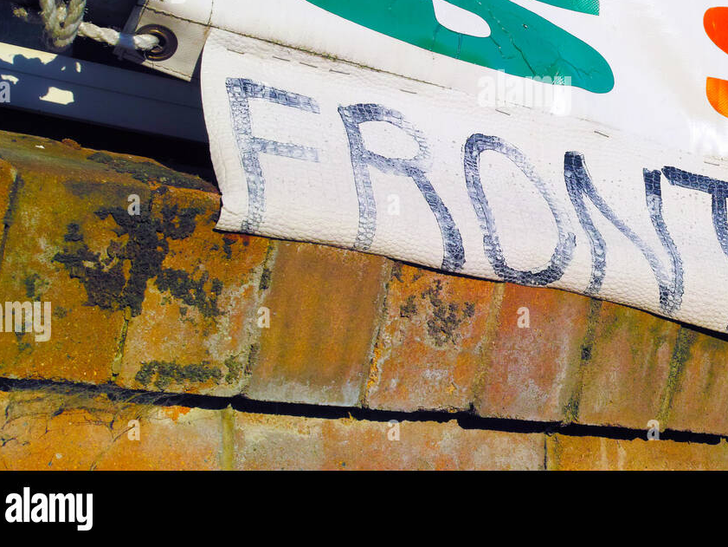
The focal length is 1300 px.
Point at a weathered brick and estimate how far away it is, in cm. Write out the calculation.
Position in the image: (378, 444)
Endpoints: (236, 439), (543, 451)
Size in the image = sqrt((543 - 236)^2 + (451 - 439)^2) = 307 px
True size ≈ 21.0 cm
Distance = focal length * true size / size in the image = 1300 * 21.0 / 307 = 88.9 cm
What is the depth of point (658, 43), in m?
0.983
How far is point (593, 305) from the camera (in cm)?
93.1
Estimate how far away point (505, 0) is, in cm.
92.4
